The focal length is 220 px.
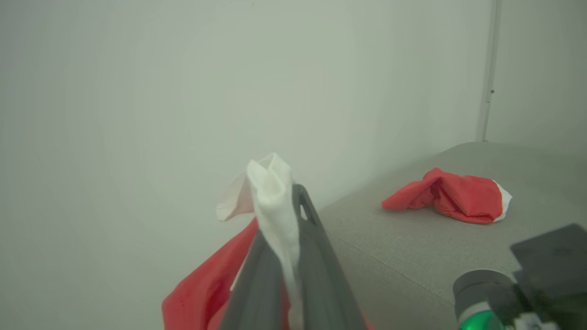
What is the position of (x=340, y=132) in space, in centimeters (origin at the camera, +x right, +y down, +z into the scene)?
(16.8, -15.5, 81.3)

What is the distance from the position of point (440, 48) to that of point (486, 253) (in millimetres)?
1032

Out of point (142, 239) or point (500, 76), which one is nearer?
point (142, 239)

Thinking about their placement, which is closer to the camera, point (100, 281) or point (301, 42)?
point (100, 281)

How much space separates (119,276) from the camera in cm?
52.8

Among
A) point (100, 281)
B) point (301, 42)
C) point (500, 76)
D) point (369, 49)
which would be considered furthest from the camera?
point (500, 76)

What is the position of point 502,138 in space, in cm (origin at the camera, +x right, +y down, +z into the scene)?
(121.4, -21.4, 125.4)

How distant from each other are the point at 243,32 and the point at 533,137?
4.847 ft

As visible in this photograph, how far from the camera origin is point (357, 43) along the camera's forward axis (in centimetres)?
73.6

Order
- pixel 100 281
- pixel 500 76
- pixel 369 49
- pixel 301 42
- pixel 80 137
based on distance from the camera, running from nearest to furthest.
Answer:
pixel 80 137 → pixel 100 281 → pixel 301 42 → pixel 369 49 → pixel 500 76

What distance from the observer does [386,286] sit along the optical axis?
0.43 metres

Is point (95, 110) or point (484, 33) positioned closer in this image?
point (95, 110)

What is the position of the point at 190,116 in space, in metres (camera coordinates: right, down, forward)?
(-0.250, -0.140, 0.529)

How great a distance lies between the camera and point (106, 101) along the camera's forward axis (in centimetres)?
43.3

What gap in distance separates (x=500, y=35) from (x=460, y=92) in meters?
0.31

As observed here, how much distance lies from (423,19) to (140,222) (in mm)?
1236

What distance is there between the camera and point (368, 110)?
33.88 inches

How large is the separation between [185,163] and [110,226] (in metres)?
0.22

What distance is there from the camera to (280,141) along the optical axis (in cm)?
68.7

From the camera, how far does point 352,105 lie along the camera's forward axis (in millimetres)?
808

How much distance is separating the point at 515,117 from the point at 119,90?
1716mm

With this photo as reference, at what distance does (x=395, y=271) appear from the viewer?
1.395 ft

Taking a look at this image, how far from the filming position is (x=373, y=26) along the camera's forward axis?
75.1cm
